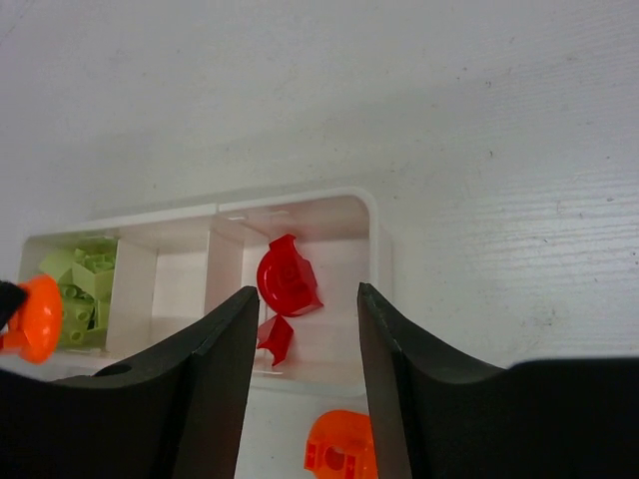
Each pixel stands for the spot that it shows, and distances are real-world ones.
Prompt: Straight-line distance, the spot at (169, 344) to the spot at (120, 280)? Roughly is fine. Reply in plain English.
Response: About 0.23 m, straight-line.

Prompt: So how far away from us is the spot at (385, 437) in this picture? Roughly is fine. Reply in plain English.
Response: About 0.09 m.

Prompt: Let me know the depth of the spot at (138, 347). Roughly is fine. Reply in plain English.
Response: That's 0.30 m.

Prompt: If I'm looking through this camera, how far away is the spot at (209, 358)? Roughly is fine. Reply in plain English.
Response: The spot at (209, 358) sits about 0.09 m away.

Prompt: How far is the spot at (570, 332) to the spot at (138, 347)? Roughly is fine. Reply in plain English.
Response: Close to 0.28 m.

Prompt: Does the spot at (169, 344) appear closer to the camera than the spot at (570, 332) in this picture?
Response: Yes

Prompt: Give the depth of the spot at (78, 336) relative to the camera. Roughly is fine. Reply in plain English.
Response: Roughly 0.30 m from the viewpoint.

